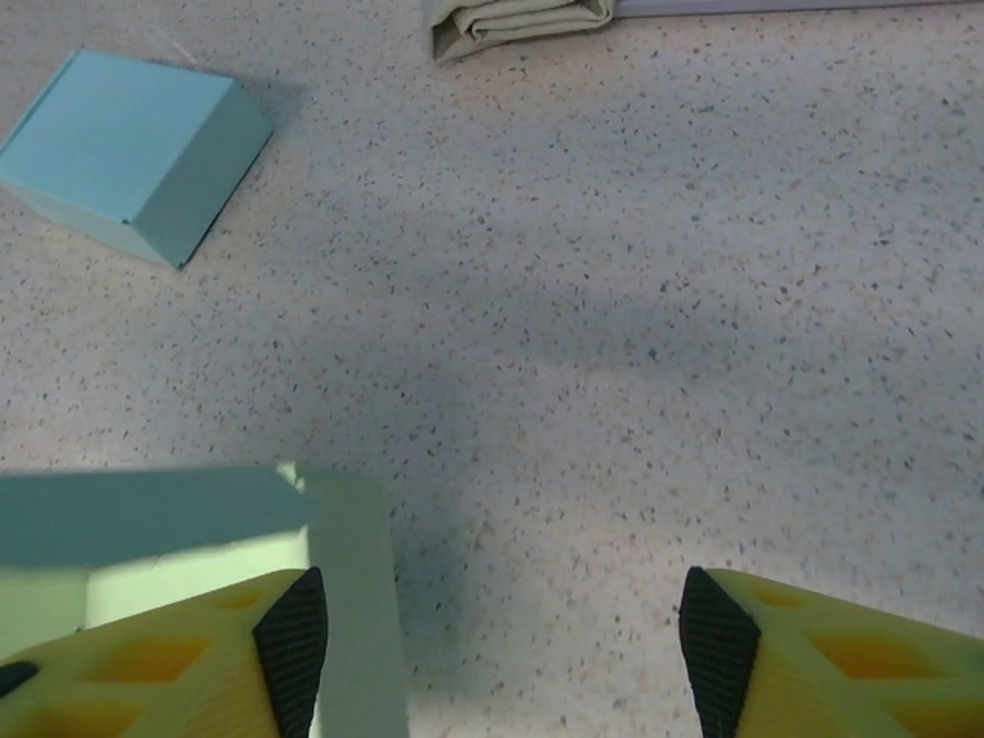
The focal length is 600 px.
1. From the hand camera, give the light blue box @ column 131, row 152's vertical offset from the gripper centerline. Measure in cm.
4 centimeters up
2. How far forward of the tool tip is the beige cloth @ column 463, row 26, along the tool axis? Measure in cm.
~29 centimeters
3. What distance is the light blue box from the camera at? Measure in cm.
~34 centimeters
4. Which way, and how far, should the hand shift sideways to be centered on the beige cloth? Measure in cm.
2 centimeters to the left
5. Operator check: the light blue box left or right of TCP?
left
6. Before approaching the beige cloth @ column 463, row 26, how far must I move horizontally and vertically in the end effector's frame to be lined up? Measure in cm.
2 centimeters to the left / 10 centimeters up
